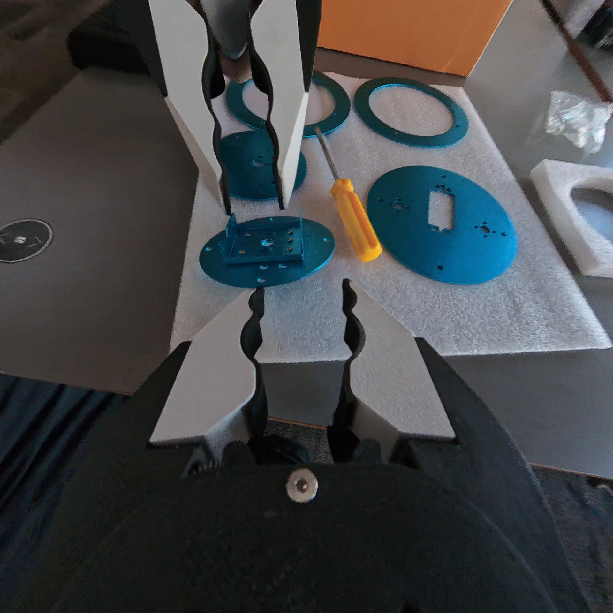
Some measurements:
Judging by eye, the spot at column 551, row 322 is 17.5 cm from the camera.
The distance of the spot at column 114, row 70 from the spot at column 115, row 199 is about 17.5 cm.
The spot at column 575, row 459 has a depth from the camera of 14.1 cm.
The spot at column 373, row 202 is at a depth of 20.3 cm.
The distance between the camera and the spot at column 115, row 199 comes out to 18.4 cm.
